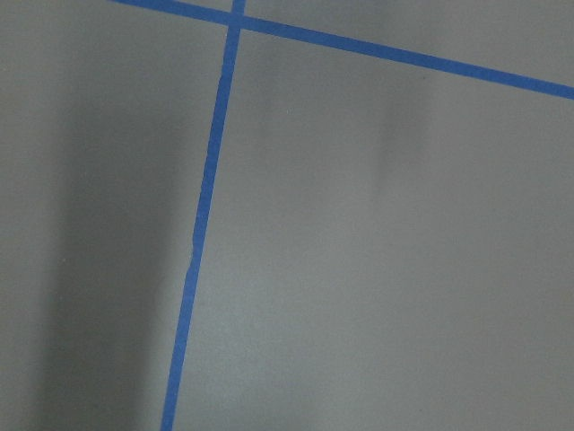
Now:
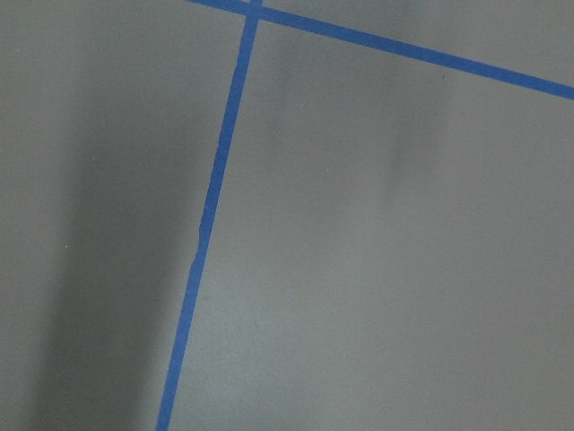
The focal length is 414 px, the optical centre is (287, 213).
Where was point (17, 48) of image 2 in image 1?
[3, 67]
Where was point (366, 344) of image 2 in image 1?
[359, 340]
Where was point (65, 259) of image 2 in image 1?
[62, 273]
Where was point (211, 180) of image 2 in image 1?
[201, 189]
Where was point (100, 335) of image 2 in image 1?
[101, 344]
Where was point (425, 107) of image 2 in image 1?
[408, 108]
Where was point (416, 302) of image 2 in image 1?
[406, 297]
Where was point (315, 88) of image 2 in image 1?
[299, 94]
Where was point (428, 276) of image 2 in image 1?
[416, 271]
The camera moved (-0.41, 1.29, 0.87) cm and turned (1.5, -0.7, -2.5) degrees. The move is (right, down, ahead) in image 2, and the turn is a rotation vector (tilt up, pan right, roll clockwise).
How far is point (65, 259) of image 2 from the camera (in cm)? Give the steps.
In image 1: (62, 273)
Lens distortion: small
Without the rotation = (62, 273) rotated by (-1.5, 0.7, 2.5) degrees = (65, 274)
Disparity in y = 274 − 259 = 15 px
Pixels from centre = 274 − 213 = 61 px
Depth = (focal length × move down − pixels from centre × move ahead) / disparity = (414 × 1.29 − 61 × 0.87) / 15 = (534.06 − 53.07) / 15 = 480.99 / 15 = 32.1 cm
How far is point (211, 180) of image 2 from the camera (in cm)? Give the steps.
In image 1: (201, 189)
Lens distortion: small
Without the rotation = (201, 189) rotated by (-1.5, 0.7, 2.5) degrees = (207, 196)
Disparity in y = 196 − 180 = 16 px
Pixels from centre = 196 − 213 = -17 px
Depth = (focal length × move down − pixels from centre × move ahead) / disparity = (414 × 1.29 − (-17) × 0.87) / 16 = (534.06 − (-14.79)) / 16 = 548.85 / 16 = 34.3 cm
